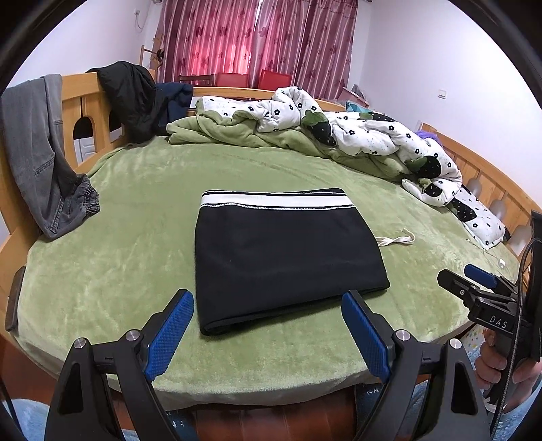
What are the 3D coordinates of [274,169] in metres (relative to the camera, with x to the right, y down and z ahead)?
(0.021, -0.231, 0.692)

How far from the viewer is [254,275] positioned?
28.1 cm

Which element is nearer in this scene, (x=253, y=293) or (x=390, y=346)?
(x=390, y=346)

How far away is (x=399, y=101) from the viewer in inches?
57.49

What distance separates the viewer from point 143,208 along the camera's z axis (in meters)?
0.430

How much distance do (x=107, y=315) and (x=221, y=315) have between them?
0.178 metres

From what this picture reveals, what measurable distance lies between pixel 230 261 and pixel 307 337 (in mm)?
154

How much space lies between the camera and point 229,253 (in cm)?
30.8

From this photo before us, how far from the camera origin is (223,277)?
0.893 ft

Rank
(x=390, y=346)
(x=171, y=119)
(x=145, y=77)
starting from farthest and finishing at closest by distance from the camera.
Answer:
(x=171, y=119) > (x=145, y=77) > (x=390, y=346)

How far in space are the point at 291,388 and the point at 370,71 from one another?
303.5 cm

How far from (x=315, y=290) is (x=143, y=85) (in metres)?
1.009

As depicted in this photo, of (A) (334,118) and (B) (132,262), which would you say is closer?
(B) (132,262)

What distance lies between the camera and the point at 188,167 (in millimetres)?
626

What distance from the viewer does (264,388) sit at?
0.208 metres

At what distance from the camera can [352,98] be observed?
6.074 feet

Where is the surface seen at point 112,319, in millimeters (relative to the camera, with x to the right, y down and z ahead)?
(-220, 117, 218)
